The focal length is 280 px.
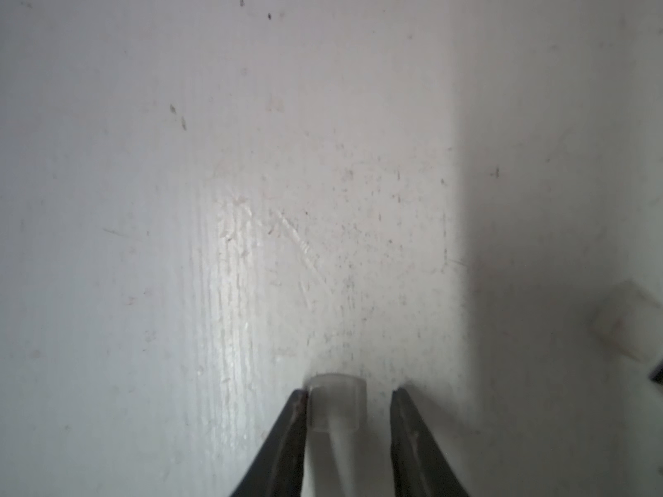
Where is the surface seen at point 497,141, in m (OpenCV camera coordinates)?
(0.055, -0.033, 0.089)

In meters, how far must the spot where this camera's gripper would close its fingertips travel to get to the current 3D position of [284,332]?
0.032

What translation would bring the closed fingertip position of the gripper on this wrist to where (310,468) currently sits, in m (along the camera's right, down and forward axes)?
(-0.014, 0.020, 0.001)

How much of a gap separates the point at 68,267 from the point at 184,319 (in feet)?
0.143

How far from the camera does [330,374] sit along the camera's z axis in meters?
0.095

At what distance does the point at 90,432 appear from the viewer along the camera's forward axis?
102mm

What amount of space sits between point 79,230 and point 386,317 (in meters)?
0.109

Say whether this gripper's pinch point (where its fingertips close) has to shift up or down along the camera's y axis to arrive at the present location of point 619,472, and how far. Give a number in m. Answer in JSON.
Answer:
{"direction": "down", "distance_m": 0.019}

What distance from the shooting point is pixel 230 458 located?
0.098m

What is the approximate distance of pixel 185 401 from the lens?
0.099m

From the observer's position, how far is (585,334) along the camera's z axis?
0.087m

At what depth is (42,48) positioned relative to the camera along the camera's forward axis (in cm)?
10.3

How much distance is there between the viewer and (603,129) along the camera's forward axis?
8.6cm

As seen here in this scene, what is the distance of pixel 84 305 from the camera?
10.2 centimetres

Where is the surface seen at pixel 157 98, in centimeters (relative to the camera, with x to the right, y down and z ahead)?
(-5.9, -4.8, 9.9)

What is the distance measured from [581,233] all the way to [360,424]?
9.4 centimetres

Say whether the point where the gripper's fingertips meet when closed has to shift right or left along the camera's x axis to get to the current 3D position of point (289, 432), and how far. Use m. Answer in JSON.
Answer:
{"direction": "left", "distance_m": 0.018}

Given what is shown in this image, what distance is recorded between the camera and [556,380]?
8.8cm

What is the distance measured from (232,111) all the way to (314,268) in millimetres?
57

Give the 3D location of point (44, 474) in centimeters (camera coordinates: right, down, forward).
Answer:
(-9.9, 7.3, 10.4)

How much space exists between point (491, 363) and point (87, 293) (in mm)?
139

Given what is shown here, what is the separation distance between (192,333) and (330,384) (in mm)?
50
